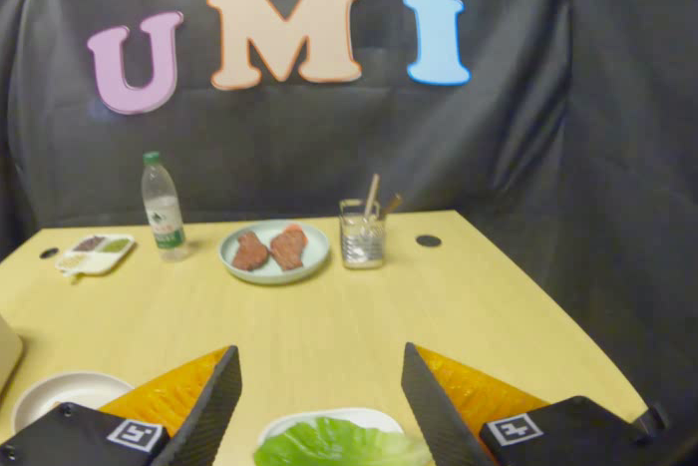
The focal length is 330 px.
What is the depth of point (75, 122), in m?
0.69
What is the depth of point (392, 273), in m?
0.58
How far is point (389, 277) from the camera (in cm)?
56.6
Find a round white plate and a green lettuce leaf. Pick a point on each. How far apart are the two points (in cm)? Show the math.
Round white plate: pixel (266, 274), depth ~ 53.2 cm
Green lettuce leaf: pixel (333, 461), depth ~ 22.5 cm
Gap in the image plane ~ 18.8 cm
Depth gap = 53.2 - 22.5 = 30.7 cm
Straight-line distance = sqrt(gap in the image plane**2 + depth gap**2) = sqrt(18.8**2 + 30.7**2) = 36.0 cm
